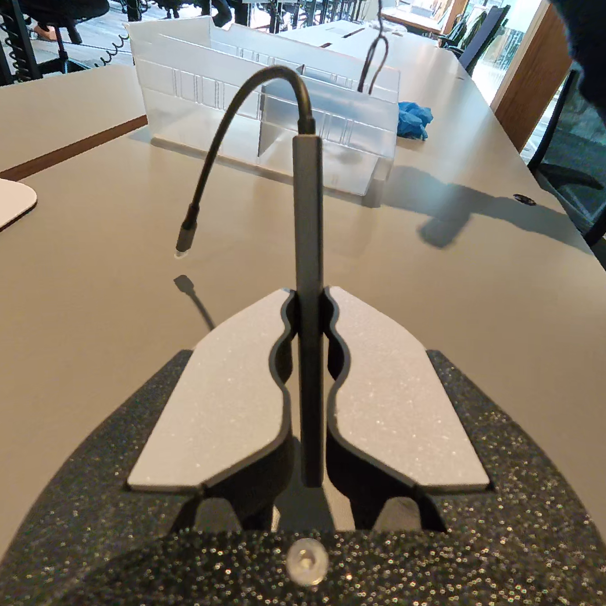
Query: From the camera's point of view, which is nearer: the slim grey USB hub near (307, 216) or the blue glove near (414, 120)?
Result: The slim grey USB hub.
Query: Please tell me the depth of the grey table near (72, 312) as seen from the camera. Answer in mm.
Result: Depth: 221 mm.
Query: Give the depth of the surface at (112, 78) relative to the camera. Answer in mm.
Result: Roughly 568 mm from the viewpoint.
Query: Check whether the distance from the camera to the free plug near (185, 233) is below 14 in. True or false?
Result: true
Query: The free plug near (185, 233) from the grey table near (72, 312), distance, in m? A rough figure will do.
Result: Around 0.10 m, point to point.
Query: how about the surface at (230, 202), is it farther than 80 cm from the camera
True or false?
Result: false
